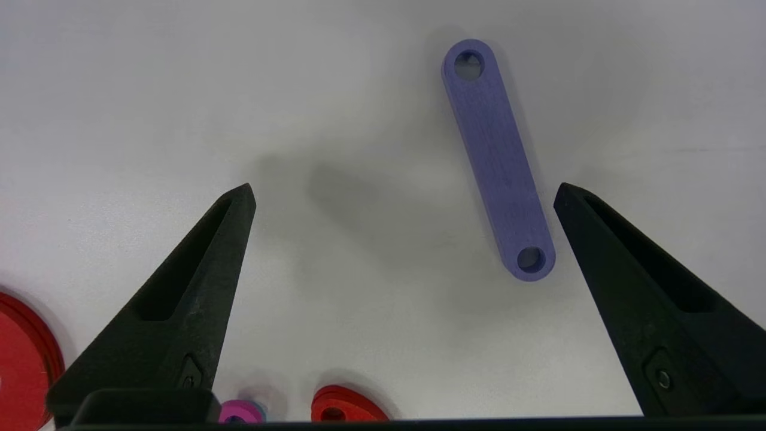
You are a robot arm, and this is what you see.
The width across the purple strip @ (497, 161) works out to 1.9 cm.
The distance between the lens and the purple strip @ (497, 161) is 13.3 cm.
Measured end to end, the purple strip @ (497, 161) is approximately 8.7 cm.
